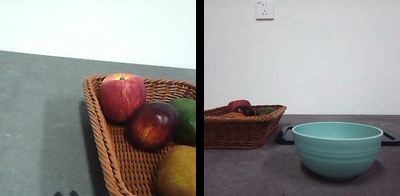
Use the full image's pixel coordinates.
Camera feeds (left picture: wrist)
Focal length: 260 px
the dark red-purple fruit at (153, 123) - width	2.2 inches
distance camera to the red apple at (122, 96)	14.4 inches
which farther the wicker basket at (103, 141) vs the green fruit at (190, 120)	the green fruit
